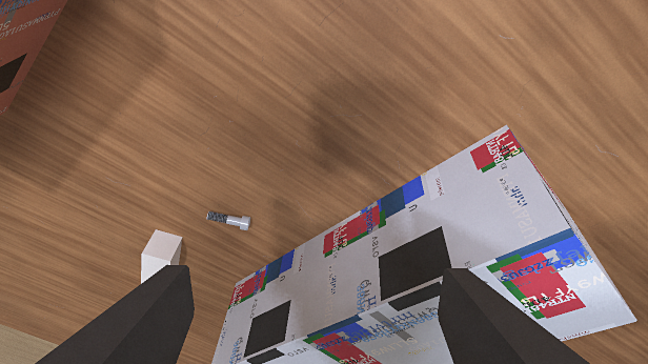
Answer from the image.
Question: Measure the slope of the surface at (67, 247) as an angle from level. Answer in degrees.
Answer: 0

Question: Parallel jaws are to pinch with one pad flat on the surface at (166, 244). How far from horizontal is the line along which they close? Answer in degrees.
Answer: 0

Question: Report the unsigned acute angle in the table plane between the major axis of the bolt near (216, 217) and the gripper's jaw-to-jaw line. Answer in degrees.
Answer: 12

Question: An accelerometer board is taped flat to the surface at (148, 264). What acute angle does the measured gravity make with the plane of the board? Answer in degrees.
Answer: 90

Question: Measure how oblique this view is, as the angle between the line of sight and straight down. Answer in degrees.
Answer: 39

